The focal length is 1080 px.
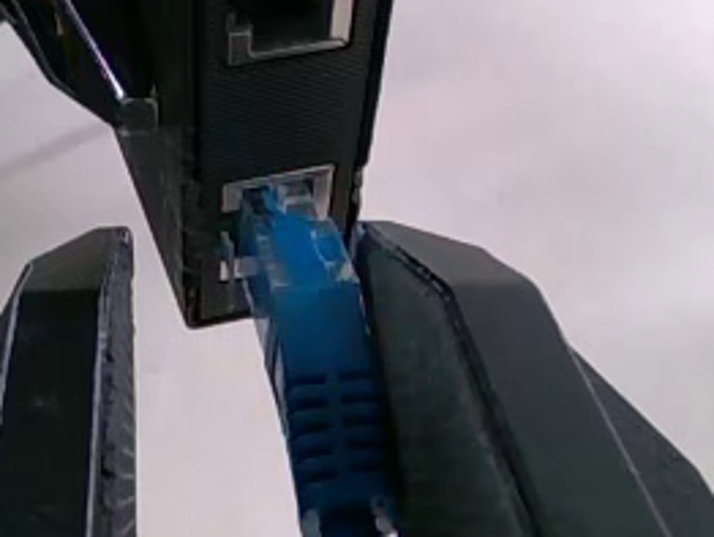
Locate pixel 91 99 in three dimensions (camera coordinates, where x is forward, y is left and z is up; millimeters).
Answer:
(105, 26, 17)

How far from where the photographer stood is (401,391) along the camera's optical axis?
83mm

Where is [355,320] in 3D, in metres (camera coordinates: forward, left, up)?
(0.088, 0.000, -0.004)

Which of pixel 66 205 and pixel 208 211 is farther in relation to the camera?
pixel 66 205

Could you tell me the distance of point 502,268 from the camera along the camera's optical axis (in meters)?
0.09

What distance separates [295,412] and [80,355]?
0.061 feet

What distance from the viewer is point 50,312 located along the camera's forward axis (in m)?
0.08

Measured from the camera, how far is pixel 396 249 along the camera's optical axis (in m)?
0.09

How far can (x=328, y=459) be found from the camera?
8.3 centimetres

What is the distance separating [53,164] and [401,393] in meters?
0.22

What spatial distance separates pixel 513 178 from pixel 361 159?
0.15 metres

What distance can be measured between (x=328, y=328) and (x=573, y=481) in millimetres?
27

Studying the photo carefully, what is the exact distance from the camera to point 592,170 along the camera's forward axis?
252 millimetres

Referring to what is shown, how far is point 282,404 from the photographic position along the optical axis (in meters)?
0.09

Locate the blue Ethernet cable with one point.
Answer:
(322, 353)

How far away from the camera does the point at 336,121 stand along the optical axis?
10.1cm

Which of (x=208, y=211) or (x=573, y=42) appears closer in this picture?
(x=208, y=211)
